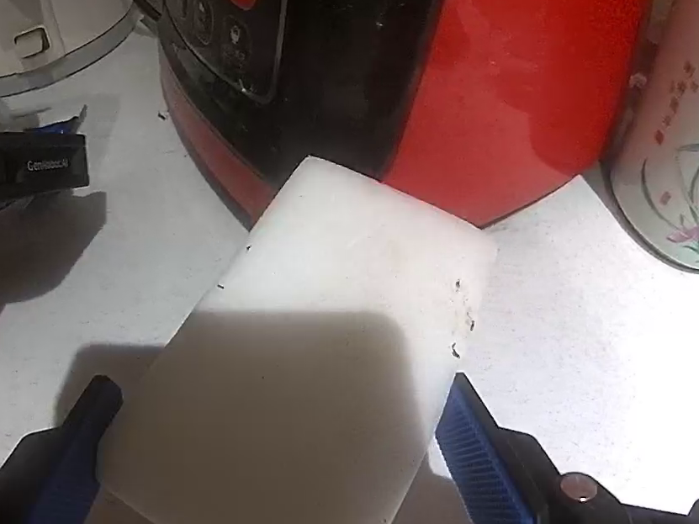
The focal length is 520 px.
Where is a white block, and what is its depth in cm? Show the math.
Position in the image: (303, 369)
Opposite edges: (194, 310), (431, 444)
Size in pixels = sqrt((431 - 194)**2 + (444 - 310)**2) = 272 px
True size ~ 5.8 cm
Distance from the camera = focal length * true size / size in pixels = 520 * 5.8 / 272 = 11.1 cm
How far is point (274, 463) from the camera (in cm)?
9.5
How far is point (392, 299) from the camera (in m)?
0.114
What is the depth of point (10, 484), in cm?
7.2
